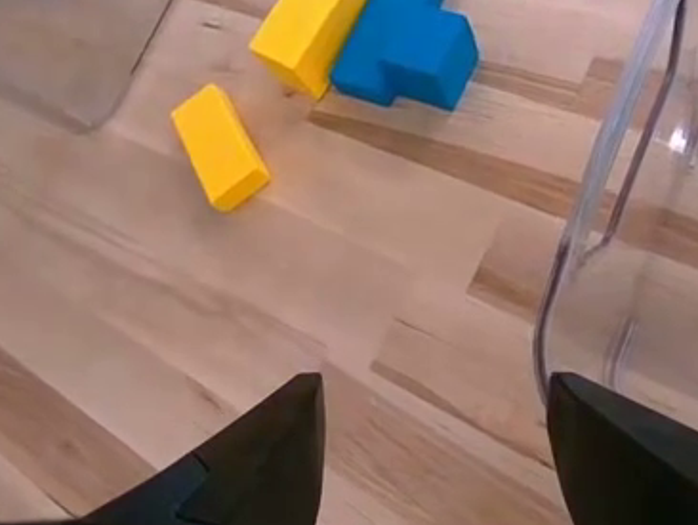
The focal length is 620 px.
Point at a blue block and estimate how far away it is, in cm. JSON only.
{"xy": [431, 58], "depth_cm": 25.4}
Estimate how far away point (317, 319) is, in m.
0.277
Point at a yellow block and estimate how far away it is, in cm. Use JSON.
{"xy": [300, 39], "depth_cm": 28.0}
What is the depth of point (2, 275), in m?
0.351
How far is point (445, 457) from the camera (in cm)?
24.3
